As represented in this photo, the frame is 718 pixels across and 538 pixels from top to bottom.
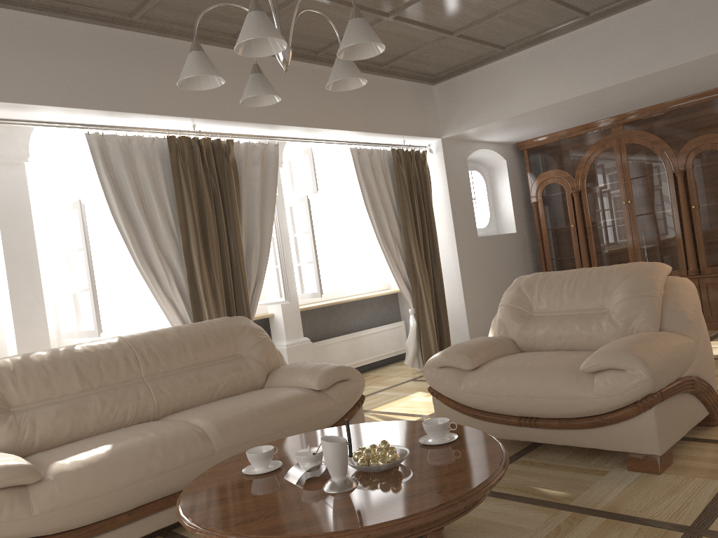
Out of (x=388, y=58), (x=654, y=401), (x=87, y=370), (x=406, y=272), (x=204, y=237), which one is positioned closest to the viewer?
(x=654, y=401)

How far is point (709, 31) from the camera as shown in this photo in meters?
4.64

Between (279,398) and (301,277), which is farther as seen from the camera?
(301,277)

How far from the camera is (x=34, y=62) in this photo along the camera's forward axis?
366 centimetres

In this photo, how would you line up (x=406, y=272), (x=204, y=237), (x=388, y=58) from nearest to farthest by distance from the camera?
(x=204, y=237), (x=388, y=58), (x=406, y=272)

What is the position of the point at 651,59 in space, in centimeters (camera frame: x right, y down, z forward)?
(232, -167, 494)

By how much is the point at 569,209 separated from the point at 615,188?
0.56 metres

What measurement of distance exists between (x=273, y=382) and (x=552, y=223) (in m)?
4.62

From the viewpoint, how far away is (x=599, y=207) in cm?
681

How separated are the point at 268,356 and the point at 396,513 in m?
2.19

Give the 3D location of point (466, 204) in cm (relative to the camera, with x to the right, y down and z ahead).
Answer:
(115, -68, 663)

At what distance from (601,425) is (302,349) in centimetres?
306

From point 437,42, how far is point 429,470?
4125mm

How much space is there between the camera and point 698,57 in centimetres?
470

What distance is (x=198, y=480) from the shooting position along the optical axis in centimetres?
229

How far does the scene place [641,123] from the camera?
6.41 m

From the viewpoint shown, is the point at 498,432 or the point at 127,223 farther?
the point at 127,223

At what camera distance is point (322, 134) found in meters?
5.48

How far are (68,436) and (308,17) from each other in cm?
314

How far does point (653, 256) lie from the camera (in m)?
6.46

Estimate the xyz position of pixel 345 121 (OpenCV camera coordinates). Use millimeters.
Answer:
(-120, -1295, 5456)

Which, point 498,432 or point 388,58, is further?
point 388,58

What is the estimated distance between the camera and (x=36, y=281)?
13.3 ft
